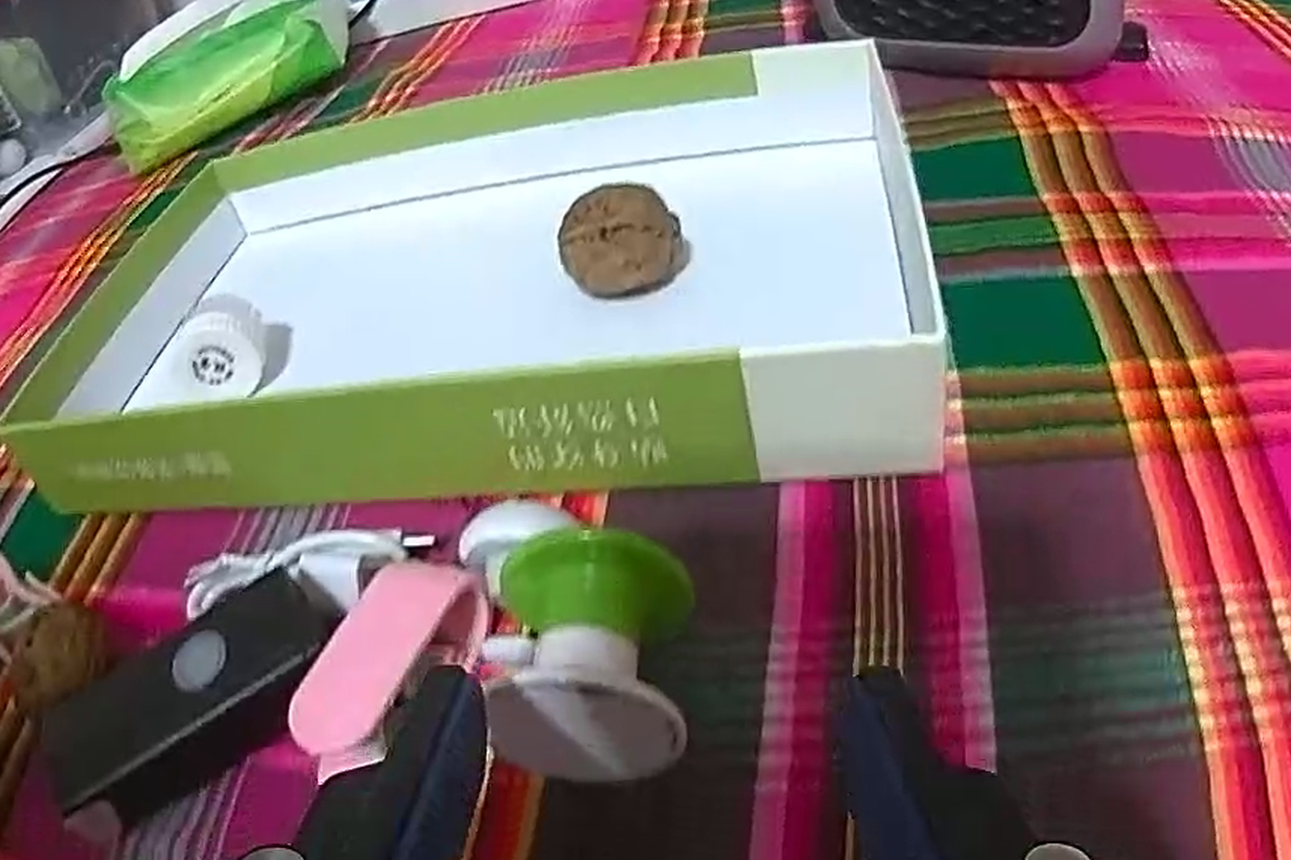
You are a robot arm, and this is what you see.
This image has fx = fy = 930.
Question: In the camera image, which one lacks the other on its right side: the pink clip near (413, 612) or the brown wrinkled walnut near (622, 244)?
Answer: the brown wrinkled walnut

Question: If this photo were mirrored left to right, would the pink clip end up on the left half?
Answer: no

Question: A rangefinder aimed at the brown wrinkled walnut accidentally measured the pink clip instead. Is the resulting reading for the brown wrinkled walnut too low or too high?
Answer: too low

Question: In 'the brown wrinkled walnut is ___ the camera than the pink clip', which phrase, farther from or closer to, would make the sentence wrong?
Answer: closer to

